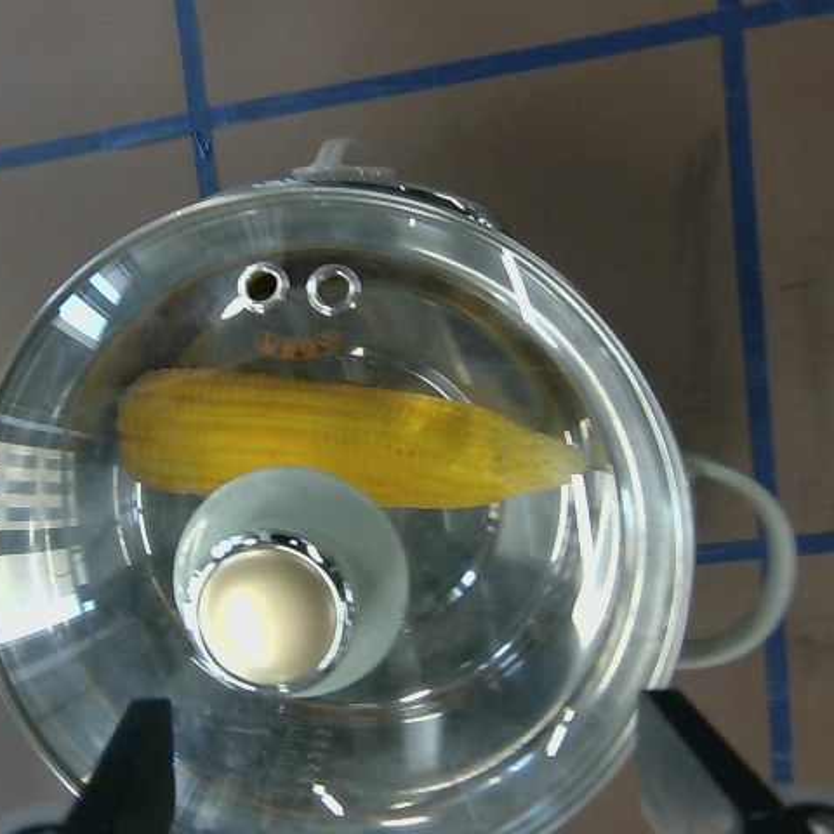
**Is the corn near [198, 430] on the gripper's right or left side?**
Left.

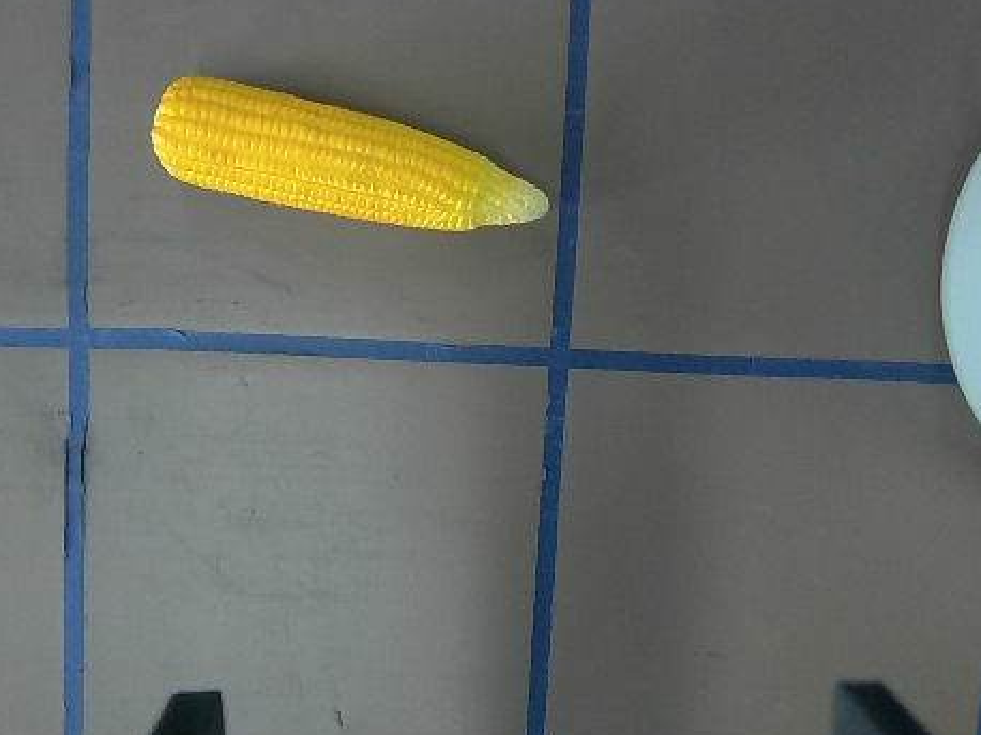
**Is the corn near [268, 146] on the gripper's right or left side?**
Left.

